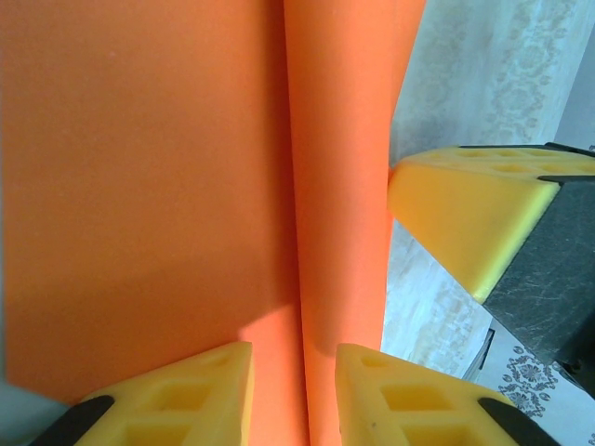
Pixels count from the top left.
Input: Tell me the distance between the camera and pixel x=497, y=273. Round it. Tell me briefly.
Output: 3 inches, roughly.
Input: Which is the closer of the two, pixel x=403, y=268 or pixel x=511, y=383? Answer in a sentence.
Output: Pixel x=403, y=268 is nearer.
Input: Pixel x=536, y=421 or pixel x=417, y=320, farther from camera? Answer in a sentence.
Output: My answer is pixel x=536, y=421.
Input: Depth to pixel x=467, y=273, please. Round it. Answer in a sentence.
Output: It's about 3 inches away.
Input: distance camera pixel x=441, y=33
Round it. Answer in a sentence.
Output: It's roughly 5 inches from the lens.
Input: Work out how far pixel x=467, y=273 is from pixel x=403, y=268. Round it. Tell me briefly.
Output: 3 inches or so.
